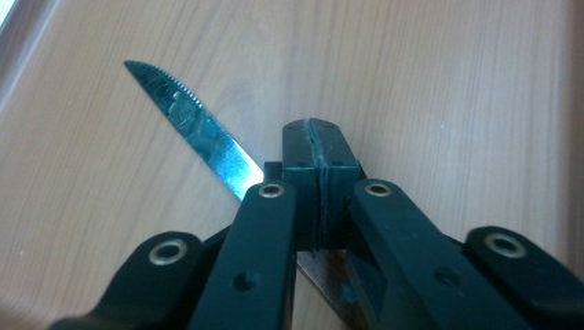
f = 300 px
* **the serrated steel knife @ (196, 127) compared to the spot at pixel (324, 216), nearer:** the spot at pixel (324, 216)
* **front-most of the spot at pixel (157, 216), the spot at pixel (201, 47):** the spot at pixel (157, 216)
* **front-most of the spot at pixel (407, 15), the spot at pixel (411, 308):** the spot at pixel (411, 308)
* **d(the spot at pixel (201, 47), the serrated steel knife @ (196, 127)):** 42 mm
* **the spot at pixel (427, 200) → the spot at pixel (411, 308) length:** 56 mm
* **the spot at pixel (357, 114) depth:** 112 mm
